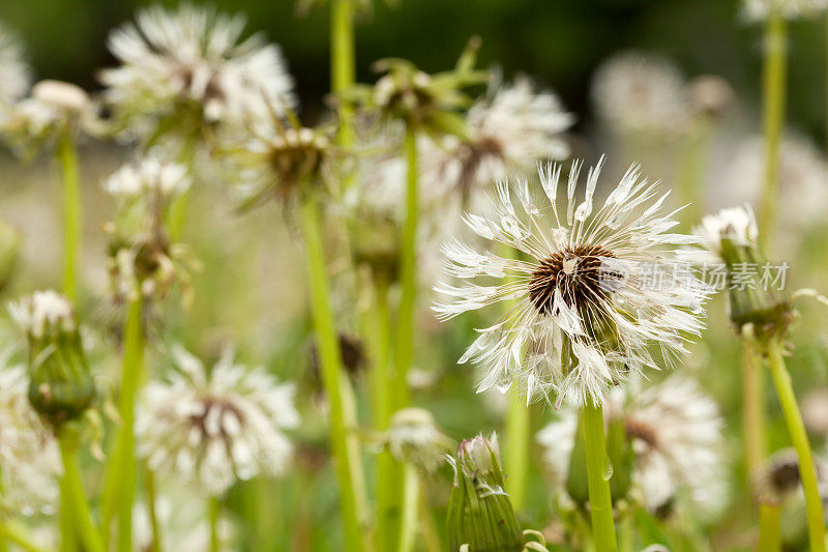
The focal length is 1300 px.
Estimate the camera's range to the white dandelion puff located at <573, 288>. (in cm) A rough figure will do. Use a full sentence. The white dandelion puff located at <573, 288> appears at a camera distance of 19 centimeters.
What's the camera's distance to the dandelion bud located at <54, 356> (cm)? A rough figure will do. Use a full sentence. Relative to the camera, the dandelion bud located at <54, 356> sits at a depth of 23 centimeters.
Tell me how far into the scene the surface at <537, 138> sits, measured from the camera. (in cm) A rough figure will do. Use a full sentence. The surface at <537, 138> sits 31 centimeters from the camera.
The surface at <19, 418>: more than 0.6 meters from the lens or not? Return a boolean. false
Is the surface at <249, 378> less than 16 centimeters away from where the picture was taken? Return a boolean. false
